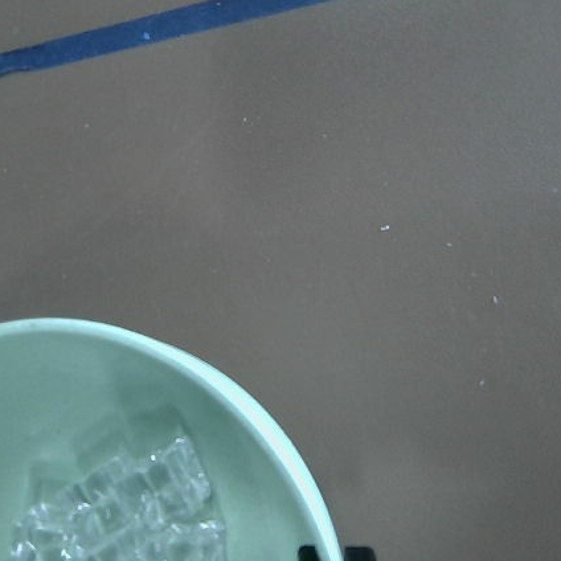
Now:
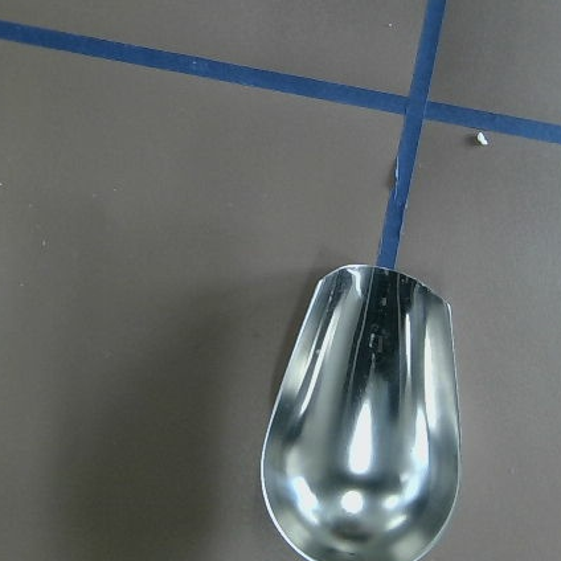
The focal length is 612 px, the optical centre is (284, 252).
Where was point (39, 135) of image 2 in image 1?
[424, 126]
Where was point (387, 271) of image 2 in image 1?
out of view
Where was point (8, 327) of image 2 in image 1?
[487, 456]
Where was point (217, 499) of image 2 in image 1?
out of view
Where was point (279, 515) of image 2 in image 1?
out of view
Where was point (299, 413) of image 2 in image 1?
out of view
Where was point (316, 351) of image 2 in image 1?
out of view
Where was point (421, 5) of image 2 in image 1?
out of view
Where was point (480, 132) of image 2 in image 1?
out of view
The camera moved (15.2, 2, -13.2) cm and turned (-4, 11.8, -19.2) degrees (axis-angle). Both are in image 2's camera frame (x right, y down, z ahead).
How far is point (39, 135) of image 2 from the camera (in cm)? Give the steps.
Match in image 1: (424, 126)
Lens distortion: small
Without the rotation = (424, 126) rotated by (4, -11.8, 19.2) degrees = (339, 118)
Parallax in x = 339 − 39 = 300 px
Pixels from centre = 339 − 284 = 55 px
Depth = (focal length × move right − pixels from centre × move ahead) ÷ parallax = (612 × 15.2 − 55 × (-13.2)) ÷ 300 = (9302.4 − (-726)) ÷ 300 = 10028.4 ÷ 300 = 33.4 cm
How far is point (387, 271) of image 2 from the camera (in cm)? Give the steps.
Match in image 1: out of view, so can't triangulate
Estimated depth ≈ 32.5 cm
